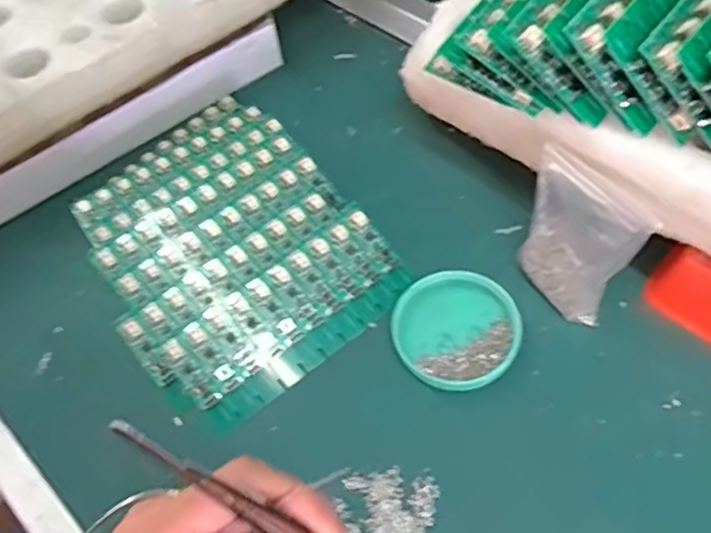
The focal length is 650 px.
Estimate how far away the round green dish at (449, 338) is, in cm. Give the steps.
Opposite edges: (390, 330), (523, 330)
True size ~ 7.2 cm
Apparent size = 523 - 390 = 133 px
Depth = focal length * true size / apparent size = 650 * 7.2 / 133 = 35.2 cm
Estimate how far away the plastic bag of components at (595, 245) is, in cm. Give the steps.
Opposite edges: (639, 197), (564, 317)
True size ~ 7.5 cm
Apparent size = sqrt((639 - 564)**2 + (317 - 197)**2) = 142 px
Depth = focal length * true size / apparent size = 650 * 7.5 / 142 = 34.3 cm
